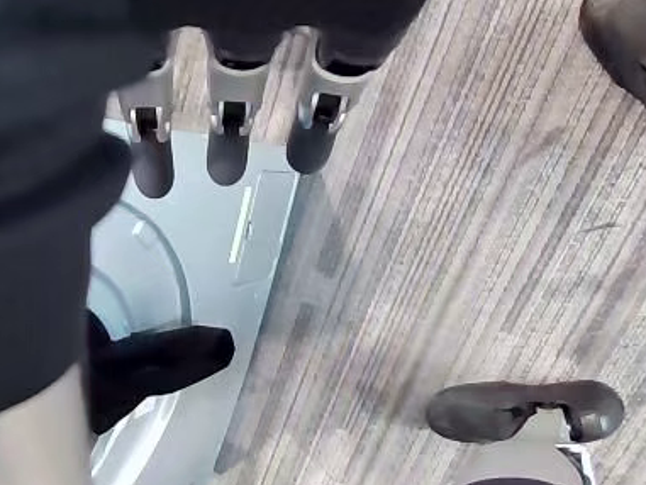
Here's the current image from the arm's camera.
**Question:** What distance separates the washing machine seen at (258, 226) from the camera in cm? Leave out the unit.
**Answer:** 61.4

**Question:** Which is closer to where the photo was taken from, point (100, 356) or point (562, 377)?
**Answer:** point (100, 356)

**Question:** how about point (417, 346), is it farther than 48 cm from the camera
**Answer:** Yes.

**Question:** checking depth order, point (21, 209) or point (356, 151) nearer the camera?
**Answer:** point (21, 209)

